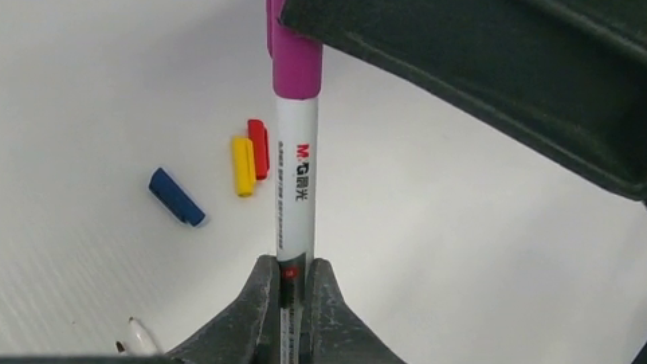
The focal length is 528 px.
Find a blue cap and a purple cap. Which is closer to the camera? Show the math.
Blue cap: pixel (176, 196), depth ≈ 32.6 cm
Purple cap: pixel (297, 65), depth ≈ 10.9 cm
Depths: 10.9 < 32.6
Closer: purple cap
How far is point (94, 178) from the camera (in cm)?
32.0
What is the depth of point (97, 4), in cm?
35.9
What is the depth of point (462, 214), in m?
0.410
